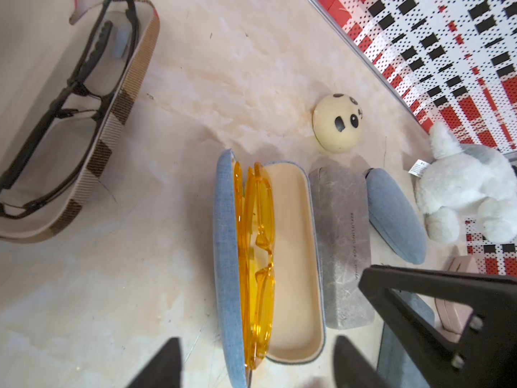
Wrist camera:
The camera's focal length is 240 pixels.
Prompt: How wide do my fingers need to spread to hold the closed blue case at (x=397, y=215)? Roughly is fine.
Response: 6 cm

Prompt: Need depth of the cream round toy at (x=336, y=123) from the camera. Roughly is fine.
Response: 28 cm

Prompt: Tell me how far into the scene the closed blue case at (x=397, y=215) sits, measured from the camera. Roughly is fine.
Response: 32 cm

